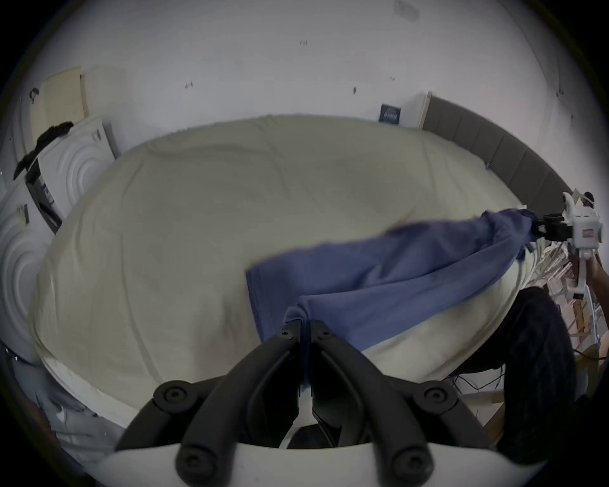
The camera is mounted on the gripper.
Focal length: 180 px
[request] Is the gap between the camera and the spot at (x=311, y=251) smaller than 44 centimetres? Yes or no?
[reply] yes
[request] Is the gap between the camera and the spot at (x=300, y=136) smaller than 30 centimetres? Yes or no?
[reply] no
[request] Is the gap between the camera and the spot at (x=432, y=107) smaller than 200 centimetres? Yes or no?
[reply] yes
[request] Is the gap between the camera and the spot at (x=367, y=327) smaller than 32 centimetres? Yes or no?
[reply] yes
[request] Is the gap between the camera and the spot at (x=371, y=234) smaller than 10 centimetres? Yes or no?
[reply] no
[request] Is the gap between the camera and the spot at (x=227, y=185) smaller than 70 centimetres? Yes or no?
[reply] yes
